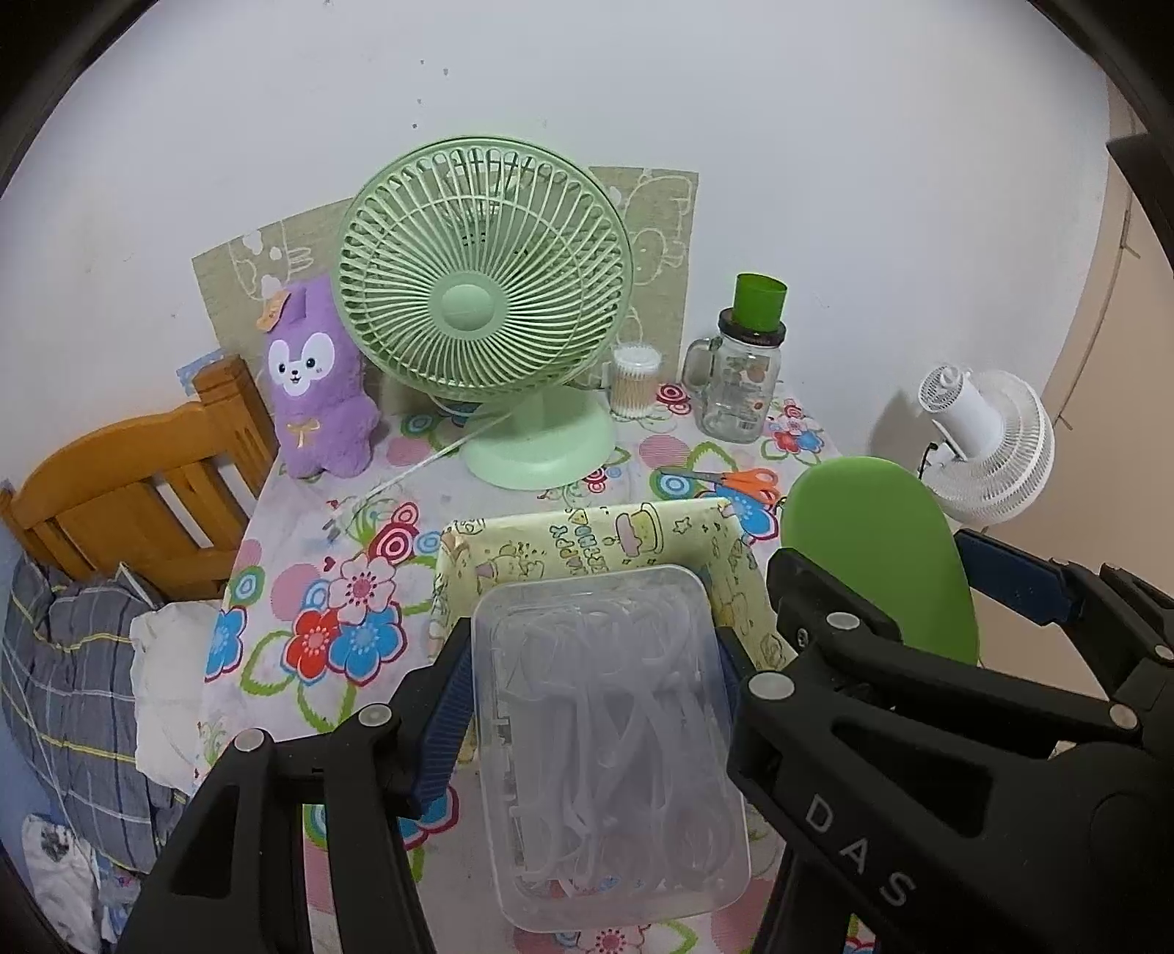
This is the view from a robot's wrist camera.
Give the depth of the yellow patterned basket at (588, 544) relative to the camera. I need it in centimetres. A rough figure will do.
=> 31
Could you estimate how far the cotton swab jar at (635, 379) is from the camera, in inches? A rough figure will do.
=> 19
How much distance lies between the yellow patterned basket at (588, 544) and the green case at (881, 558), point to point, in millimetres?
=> 212
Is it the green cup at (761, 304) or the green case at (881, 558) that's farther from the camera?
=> green cup
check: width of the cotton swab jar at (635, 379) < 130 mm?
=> yes
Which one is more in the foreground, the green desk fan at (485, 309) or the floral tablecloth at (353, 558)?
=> green desk fan
